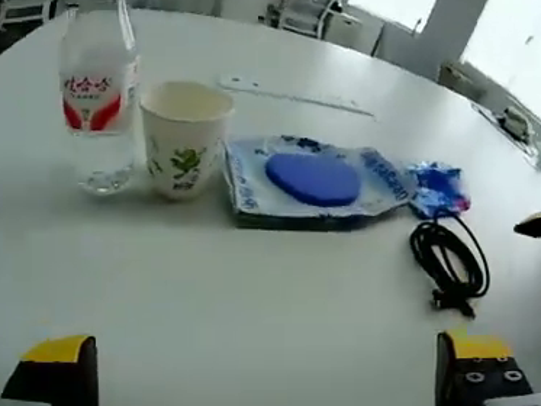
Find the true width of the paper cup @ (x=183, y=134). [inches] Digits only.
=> 2.3
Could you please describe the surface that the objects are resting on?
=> They are resting on a smooth, white tabletop.
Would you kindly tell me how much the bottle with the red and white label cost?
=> I'm sorry, but I can't tell its price from the photo.
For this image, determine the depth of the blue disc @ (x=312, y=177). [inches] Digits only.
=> 12.2
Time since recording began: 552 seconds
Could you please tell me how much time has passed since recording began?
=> 552 seconds.
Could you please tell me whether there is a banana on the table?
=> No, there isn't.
